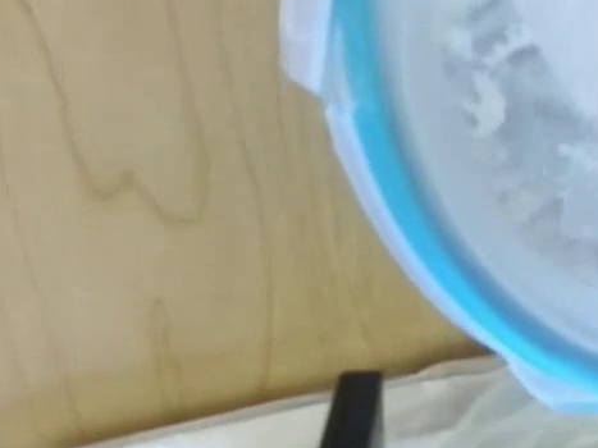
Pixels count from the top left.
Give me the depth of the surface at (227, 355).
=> approximately 9.1 inches
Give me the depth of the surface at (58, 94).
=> approximately 8.2 inches
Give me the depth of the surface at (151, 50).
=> approximately 8.3 inches
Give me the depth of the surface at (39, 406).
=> approximately 8.8 inches
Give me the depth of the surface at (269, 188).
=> approximately 8.8 inches
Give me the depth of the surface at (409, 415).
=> approximately 9.3 inches
